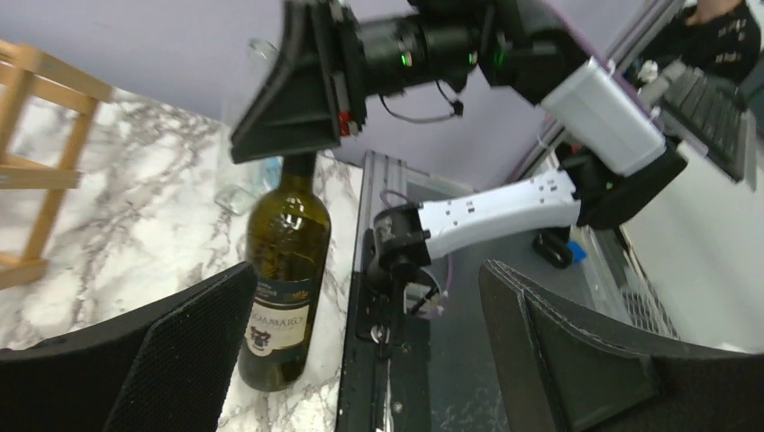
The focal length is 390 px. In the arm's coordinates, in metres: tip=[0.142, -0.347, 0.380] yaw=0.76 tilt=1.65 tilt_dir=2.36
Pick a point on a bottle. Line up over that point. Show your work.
Bottle: at (290, 225)
Going straight down, the gripper lands: below the picture
Gap right in the picture ≈ -0.026 m
Gap up in the picture ≈ 0.129 m
Picture right, in the arm's axes = (cos(yaw), sin(yaw)) = (cos(0.76), sin(0.76)) = (0.725, 0.689)
Picture up, in the arm's axes = (-sin(yaw), cos(yaw)) = (-0.689, 0.725)
Move = gap right × picture right + gap up × picture up = -0.026 × (0.725, 0.689) + 0.129 × (-0.689, 0.725) = (-0.108, 0.076) m
New position = tip + move = (0.142, -0.347) + (-0.108, 0.076) = (0.034, -0.271) m
Distance to move = √((-0.108)² + 0.076²) = 0.132 m
Lined up before the move (within 0.02 m)? 0.132 ≥ 0.02, so no
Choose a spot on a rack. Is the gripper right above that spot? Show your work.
Rack: at (35, 76)
Going straight down, the gripper lands: below the picture
Gap right in the picture ≈ -0.263 m
Gap up in the picture ≈ 0.232 m
Picture right, in the arm's axes = (cos(yaw), sin(yaw)) = (cos(0.76), sin(0.76)) = (0.725, 0.689)
Picture up, in the arm's axes = (-sin(yaw), cos(yaw)) = (-0.689, 0.725)
Move = gap right × picture right + gap up × picture up = -0.263 × (0.725, 0.689) + 0.232 × (-0.689, 0.725) = (-0.351, -0.013) m
New position = tip + move = (0.142, -0.347) + (-0.351, -0.013) = (-0.209, -0.360) m
Distance to move = √((-0.351)² + (-0.013)²) = 0.351 m
Lined up (within 0.02 m)? 0.351 ≥ 0.02, so no
